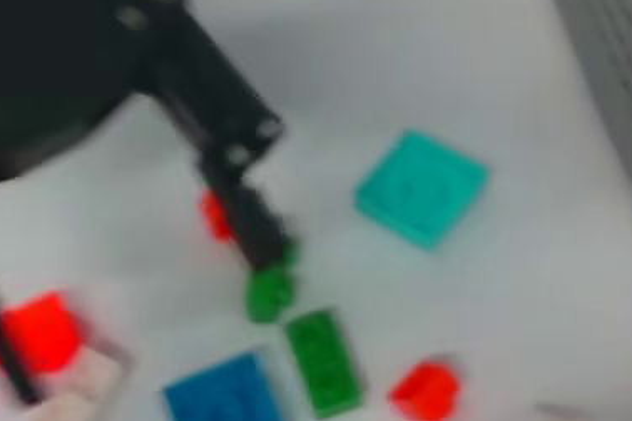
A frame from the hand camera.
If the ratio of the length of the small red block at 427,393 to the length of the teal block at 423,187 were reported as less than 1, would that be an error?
no
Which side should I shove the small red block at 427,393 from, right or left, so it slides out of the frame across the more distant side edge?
right
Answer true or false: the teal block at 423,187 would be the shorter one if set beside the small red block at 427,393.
false
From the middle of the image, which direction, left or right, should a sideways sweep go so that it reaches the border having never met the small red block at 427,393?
left
